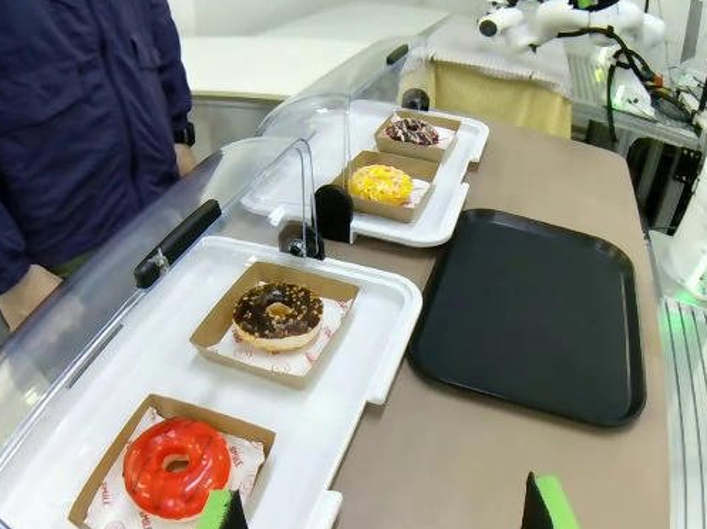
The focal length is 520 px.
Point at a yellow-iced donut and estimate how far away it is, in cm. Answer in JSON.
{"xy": [376, 182], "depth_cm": 71.2}
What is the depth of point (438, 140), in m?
0.857
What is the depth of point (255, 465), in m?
0.424
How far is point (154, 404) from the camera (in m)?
0.449
